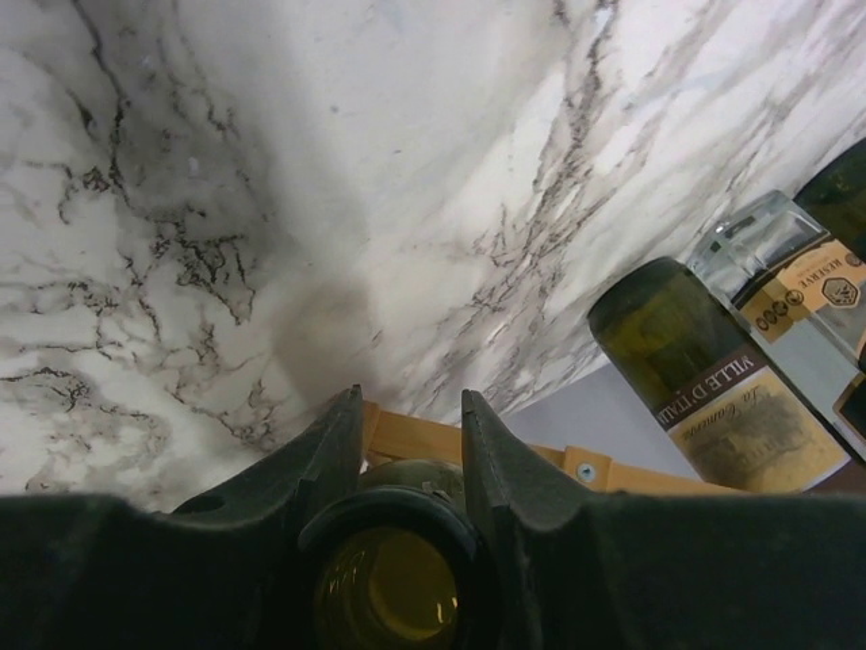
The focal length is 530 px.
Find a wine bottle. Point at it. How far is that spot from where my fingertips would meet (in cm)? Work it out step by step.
Where the fingertips would meet: at (416, 398), depth: about 14.9 cm
Wine bottle: at (744, 427), depth: about 28.0 cm
Forward = object depth - fingertip depth = 28.0 - 14.9 = 13.1 cm
Right of the fingertips: about 16.9 cm
Down from the fingertips: about 3.3 cm
Straight-line distance = sqrt(forward^2 + right^2 + down^2) = sqrt(13.1^2 + 16.9^2 + 3.3^2) = 21.6 cm
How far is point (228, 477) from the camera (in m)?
0.257
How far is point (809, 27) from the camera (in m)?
0.193
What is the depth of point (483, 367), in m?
0.328
